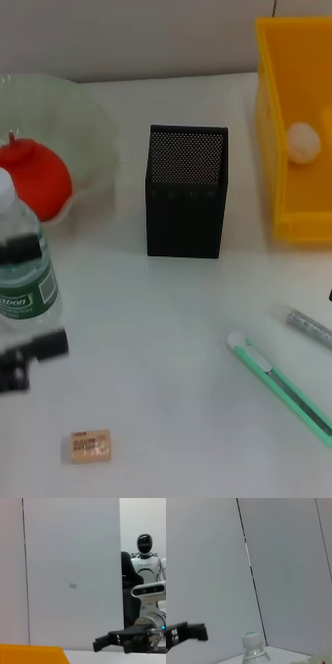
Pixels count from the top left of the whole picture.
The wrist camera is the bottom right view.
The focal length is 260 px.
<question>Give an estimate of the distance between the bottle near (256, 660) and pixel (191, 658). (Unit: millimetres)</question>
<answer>Roughly 550 millimetres.</answer>
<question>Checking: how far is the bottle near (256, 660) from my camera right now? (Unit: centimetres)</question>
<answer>I'd estimate 41.5 centimetres.</answer>
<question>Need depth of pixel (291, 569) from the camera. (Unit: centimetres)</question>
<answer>I'd say 80.7 centimetres.</answer>
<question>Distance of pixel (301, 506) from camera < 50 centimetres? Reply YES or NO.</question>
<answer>NO</answer>
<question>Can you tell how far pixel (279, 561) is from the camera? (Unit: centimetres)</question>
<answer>85.0 centimetres.</answer>
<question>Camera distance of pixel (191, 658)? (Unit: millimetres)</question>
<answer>Pixel (191, 658) sits about 905 millimetres away.</answer>
